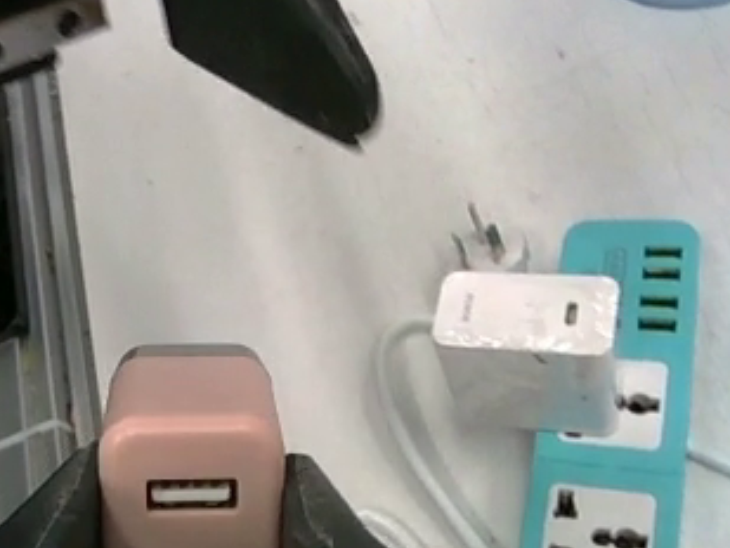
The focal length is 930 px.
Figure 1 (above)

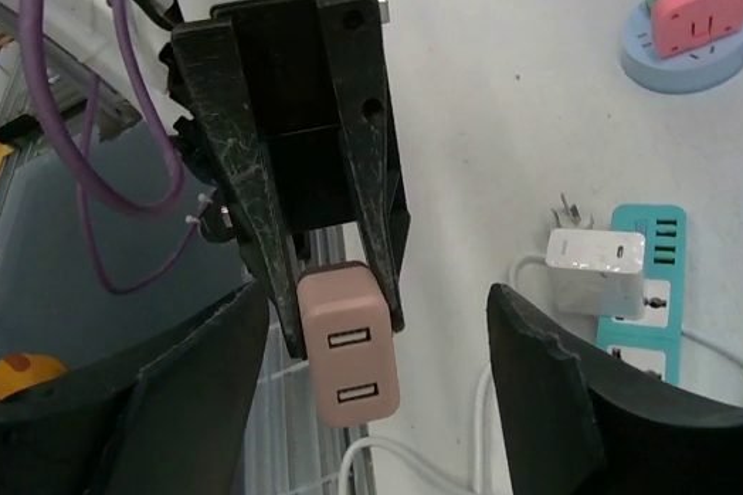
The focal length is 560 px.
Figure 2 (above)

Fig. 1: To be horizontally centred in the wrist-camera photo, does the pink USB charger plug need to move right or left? Right
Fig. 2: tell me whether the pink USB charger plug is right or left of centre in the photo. Right
